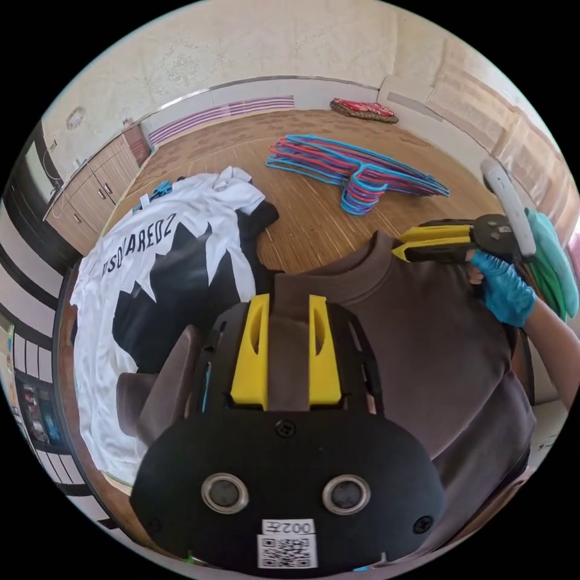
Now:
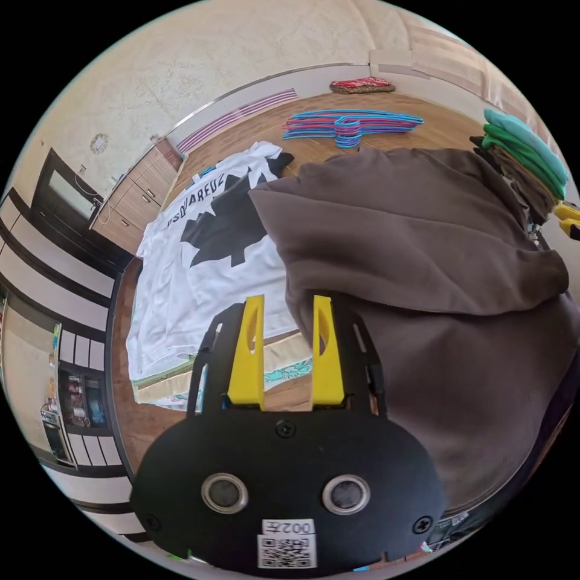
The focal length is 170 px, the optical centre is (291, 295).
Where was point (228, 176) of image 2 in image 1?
[179, 225]
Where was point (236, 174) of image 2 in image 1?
[190, 227]
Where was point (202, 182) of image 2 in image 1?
[148, 215]
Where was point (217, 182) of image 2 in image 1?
[164, 229]
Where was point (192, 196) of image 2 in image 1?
[132, 236]
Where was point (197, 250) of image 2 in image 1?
[135, 366]
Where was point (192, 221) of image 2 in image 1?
[124, 294]
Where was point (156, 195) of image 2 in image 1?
[113, 191]
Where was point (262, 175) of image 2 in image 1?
[227, 255]
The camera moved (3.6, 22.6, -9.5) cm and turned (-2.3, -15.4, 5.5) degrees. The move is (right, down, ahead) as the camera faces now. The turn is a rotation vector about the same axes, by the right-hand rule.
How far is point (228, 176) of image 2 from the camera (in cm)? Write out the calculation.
Same point in image 1: (179, 225)
Lens distortion: too large to triangulate
Estimated depth: about 41.9 cm
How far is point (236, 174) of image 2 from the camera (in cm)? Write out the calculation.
Same point in image 1: (190, 227)
Lens distortion: too large to triangulate
Estimated depth: about 40.8 cm
